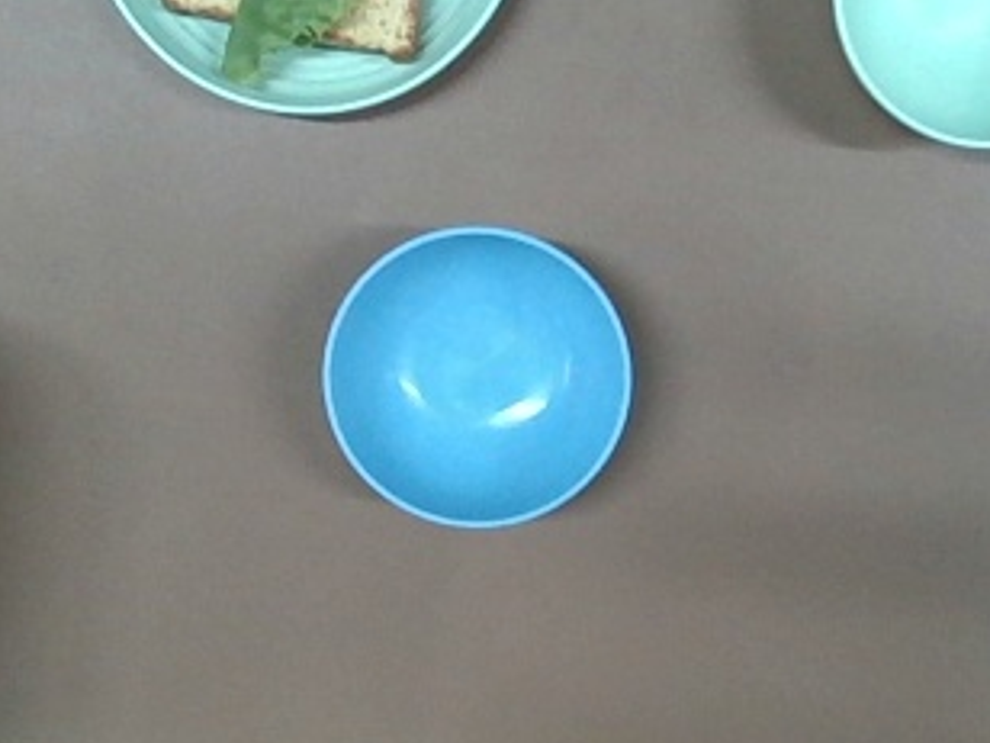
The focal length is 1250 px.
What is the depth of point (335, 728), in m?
0.64
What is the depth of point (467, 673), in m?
0.63
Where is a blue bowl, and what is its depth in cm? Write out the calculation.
Location: (474, 374)
Opposite edges: (326, 376), (631, 376)
Apparent span = 631 - 326 = 305 px
Physical span ≈ 13.8 cm
Depth = focal length · physical span / apparent span = 1250 · 13.8 / 305 = 56.6 cm
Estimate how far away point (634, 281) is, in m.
0.59
